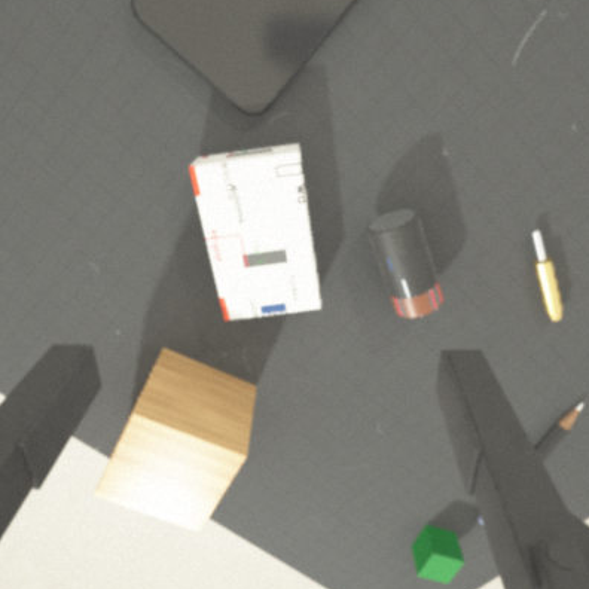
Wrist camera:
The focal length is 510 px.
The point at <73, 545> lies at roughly 62.3 in from the camera.
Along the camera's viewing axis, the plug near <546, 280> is 10.5 in out.
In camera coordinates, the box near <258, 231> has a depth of 9.6 in.
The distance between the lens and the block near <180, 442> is 10.0 in.
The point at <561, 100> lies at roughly 9.3 in from the camera.
